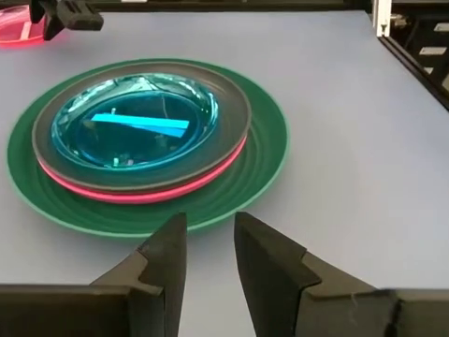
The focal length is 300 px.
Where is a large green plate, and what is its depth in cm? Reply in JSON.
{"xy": [96, 218], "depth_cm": 21.5}
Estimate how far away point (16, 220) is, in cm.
24.4
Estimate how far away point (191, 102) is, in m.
0.303
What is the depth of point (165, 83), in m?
0.323
